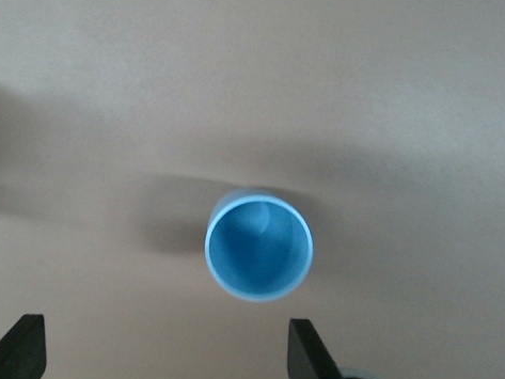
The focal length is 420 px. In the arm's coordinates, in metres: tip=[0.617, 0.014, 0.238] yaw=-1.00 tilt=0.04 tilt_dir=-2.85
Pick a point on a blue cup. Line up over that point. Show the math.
Blue cup: at (259, 246)
Spot straight below the gripper: (185, 217)
Error right in the picture ≈ 0.071 m
Error up in the picture ≈ -0.027 m
Picture right, in the arm's axes = (cos(yaw), sin(yaw)) = (cos(-1.00), sin(-1.00)) = (0.540, -0.841)
Picture up, in the arm's axes = (-sin(yaw), cos(yaw)) = (0.841, 0.540)
Move = error right × picture right + error up × picture up = 0.071 × (0.540, -0.841) + (-0.027) × (0.841, 0.540) = (0.016, -0.074) m
Target = tip + move = (0.617, 0.014) + (0.016, -0.074) = (0.633, -0.060) m
Length of the move = √(0.016² + (-0.074)²) = 0.076 m
Lined up before moving (within 0.02 m)? 0.076 ≥ 0.02, so no
